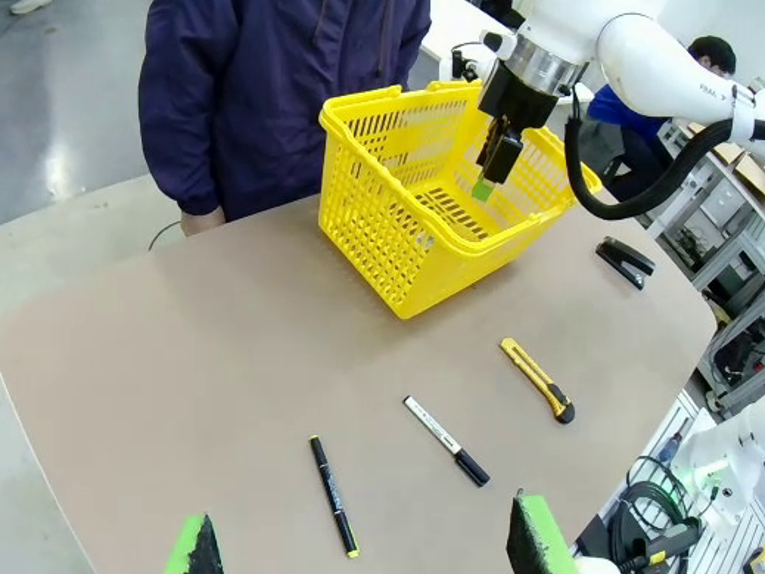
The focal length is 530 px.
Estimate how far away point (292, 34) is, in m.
0.653
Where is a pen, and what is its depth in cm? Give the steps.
Pixel: (463, 458)
Edges: (406, 397), (485, 483)
Size in pixels = sqrt((485 - 406)^2 + (483 - 397)^2) = 117 px
Real size ≈ 13.8 cm
Distance = focal length * real size / size in pixels = 530 * 13.8 / 117 = 62.5 cm
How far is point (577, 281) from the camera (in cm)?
84.0
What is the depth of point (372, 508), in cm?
54.7
